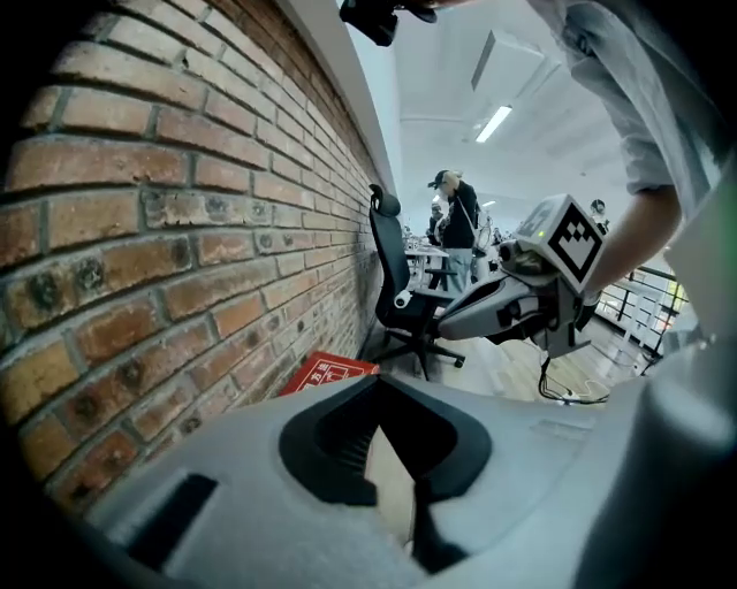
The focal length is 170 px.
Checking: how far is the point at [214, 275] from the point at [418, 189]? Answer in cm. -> about 446.0 cm
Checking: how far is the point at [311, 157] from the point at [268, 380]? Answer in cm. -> about 62.1 cm
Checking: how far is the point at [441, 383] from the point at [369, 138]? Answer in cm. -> about 157.0 cm
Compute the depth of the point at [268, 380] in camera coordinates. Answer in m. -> about 0.340 m
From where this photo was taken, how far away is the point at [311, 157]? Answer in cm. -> about 43.1 cm
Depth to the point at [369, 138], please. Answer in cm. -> about 81.4 cm
